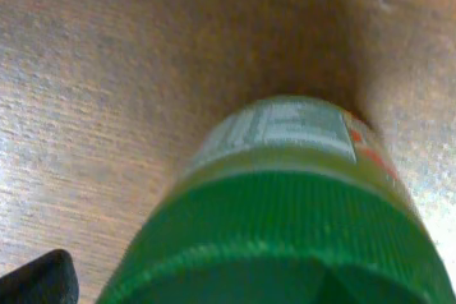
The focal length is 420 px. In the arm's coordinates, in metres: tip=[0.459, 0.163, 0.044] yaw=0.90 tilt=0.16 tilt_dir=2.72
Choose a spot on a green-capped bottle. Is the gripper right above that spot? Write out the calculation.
Green-capped bottle: at (279, 213)
Going straight down, the gripper lands at: (287, 183)
Error right in the image ≈ 0.000 m
Error up in the image ≈ 0.028 m, after correcting for the viewing angle (in raw pixels, the point is below the landing spot)
Image right, in the arm's axes = (cos(yaw), sin(yaw)) = (cos(0.90), sin(0.90)) = (0.622, 0.783)
Image up, in the arm's axes = (-sin(yaw), cos(yaw)) = (-0.783, 0.622)
Move = error right × image right + error up × image up = 0.000 × (0.622, 0.783) + 0.028 × (-0.783, 0.622) = (-0.022, 0.017) m
Goal = tip + move = (0.459, 0.163) + (-0.022, 0.017) = (0.437, 0.180) m
Distance to move = √((-0.022)² + 0.017²) = 0.028 m
Lined up (within 0.02 m)? 0.028 ≥ 0.02, so no
